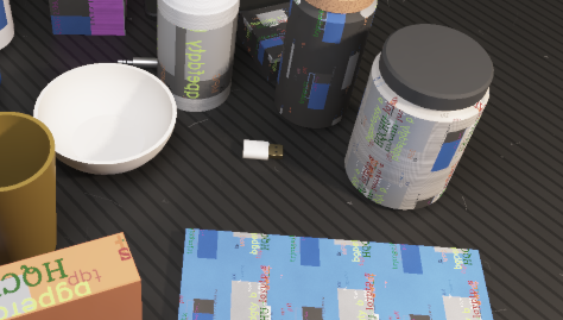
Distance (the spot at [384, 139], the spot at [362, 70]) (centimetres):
16.8
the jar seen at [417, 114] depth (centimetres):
50.4
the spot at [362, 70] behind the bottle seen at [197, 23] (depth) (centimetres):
13.2
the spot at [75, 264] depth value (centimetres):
40.6
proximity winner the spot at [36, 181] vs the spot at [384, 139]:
spot at [36, 181]
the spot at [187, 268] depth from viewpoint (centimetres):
51.2
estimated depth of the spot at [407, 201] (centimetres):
56.9
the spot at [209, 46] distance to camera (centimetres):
57.5
